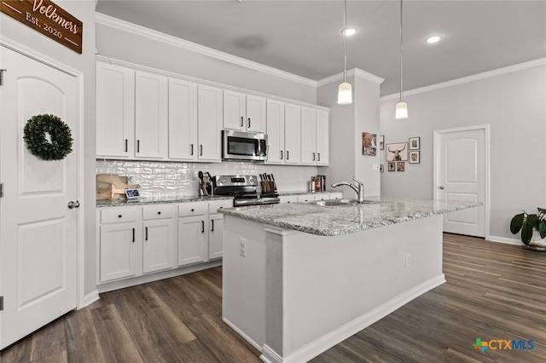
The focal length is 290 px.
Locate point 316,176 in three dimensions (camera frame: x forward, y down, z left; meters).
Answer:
(5.43, -0.09, -0.81)

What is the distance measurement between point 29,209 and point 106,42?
222 cm

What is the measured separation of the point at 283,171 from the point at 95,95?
3.03 meters

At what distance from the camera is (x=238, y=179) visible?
14.2 ft

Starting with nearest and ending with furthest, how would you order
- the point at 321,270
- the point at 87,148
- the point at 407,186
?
1. the point at 321,270
2. the point at 87,148
3. the point at 407,186

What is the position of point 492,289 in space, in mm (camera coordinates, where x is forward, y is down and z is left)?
(2924, 1078, -2195)

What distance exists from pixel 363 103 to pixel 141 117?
3625 mm

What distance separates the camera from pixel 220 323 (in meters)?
2.25

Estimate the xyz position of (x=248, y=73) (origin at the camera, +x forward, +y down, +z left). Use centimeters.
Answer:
(470, -173, 39)

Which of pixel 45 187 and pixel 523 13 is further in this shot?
pixel 523 13

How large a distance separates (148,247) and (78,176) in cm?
101

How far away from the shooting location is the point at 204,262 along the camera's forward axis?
358cm

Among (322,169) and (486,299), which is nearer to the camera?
(486,299)

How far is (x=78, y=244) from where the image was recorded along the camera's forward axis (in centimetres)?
252

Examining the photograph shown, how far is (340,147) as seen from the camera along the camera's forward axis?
5230mm

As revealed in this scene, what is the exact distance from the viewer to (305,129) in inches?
199

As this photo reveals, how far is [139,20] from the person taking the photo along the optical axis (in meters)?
3.39

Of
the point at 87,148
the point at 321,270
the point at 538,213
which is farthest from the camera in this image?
the point at 538,213

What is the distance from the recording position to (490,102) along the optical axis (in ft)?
16.7

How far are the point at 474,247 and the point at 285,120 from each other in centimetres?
363

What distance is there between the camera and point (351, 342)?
202 cm

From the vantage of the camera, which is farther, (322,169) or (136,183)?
(322,169)

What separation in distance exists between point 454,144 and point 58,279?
6.29 meters
